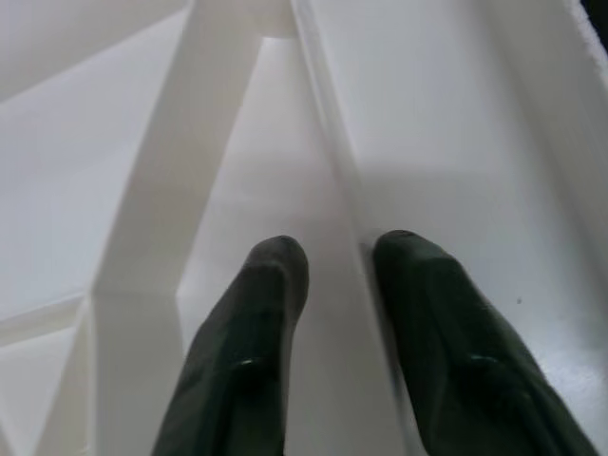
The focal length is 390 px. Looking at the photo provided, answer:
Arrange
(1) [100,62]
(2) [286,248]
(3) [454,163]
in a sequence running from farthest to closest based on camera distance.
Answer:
(1) [100,62]
(3) [454,163]
(2) [286,248]

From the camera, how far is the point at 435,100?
0.121 m

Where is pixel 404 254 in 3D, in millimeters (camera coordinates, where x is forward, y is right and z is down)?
(82, 21, 6)

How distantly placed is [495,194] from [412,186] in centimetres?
2.3

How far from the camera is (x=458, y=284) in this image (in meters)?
0.067

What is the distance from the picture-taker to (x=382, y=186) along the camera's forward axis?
0.120 metres

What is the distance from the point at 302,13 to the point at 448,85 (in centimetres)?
5.9

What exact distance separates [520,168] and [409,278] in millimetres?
55

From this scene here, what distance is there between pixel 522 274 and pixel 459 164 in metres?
0.035

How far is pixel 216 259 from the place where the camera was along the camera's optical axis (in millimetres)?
131

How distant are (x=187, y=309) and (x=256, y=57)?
0.316 feet

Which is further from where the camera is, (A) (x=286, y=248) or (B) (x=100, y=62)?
(B) (x=100, y=62)

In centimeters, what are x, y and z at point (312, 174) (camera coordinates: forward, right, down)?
(12.9, 0.2, -1.7)

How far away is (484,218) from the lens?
0.105 meters

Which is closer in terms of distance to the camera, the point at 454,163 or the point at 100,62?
the point at 454,163

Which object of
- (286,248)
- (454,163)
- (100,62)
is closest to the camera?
(286,248)

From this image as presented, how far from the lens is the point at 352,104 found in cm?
13.1

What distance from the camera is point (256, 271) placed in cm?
7.6

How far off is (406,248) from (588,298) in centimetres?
4.8

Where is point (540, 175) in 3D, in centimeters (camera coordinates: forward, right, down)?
(10.2, 6.2, -1.3)

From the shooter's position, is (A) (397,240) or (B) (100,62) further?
(B) (100,62)

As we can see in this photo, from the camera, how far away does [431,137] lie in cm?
11.8

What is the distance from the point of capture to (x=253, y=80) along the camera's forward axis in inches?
5.77
